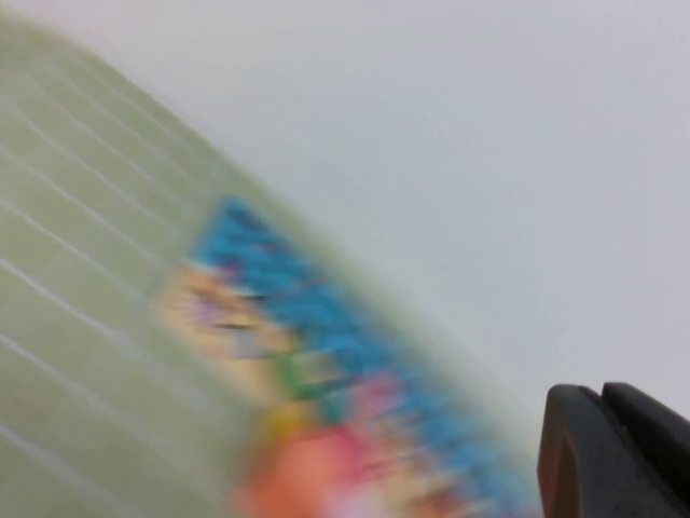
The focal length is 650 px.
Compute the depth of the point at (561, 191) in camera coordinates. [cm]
59.0

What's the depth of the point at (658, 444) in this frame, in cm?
9.5

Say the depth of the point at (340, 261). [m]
0.613

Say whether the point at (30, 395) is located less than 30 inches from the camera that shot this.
yep

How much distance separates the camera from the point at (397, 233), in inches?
24.2

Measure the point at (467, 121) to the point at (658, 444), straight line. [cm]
49.5

